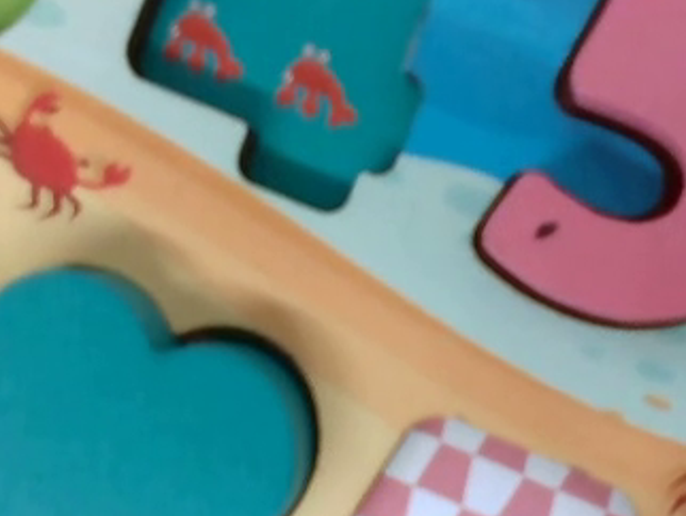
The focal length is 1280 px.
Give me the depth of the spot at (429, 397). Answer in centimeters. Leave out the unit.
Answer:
12.2
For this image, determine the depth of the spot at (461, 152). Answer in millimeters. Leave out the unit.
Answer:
121
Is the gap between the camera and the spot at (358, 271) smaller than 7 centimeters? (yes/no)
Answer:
no
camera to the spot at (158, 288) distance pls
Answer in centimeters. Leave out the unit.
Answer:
12.6
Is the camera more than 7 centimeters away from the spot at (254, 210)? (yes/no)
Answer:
yes
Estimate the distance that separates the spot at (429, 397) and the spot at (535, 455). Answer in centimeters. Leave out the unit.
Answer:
1.1
